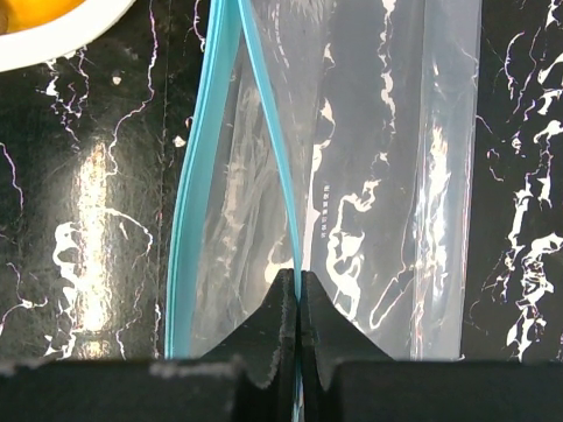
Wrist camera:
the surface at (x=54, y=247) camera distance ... 11.2 inches
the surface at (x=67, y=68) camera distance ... 10.5 inches
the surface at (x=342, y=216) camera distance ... 11.5 inches
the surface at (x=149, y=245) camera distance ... 11.3 inches
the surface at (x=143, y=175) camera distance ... 11.0 inches
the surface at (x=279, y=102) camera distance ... 10.6 inches
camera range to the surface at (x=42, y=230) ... 11.1 inches
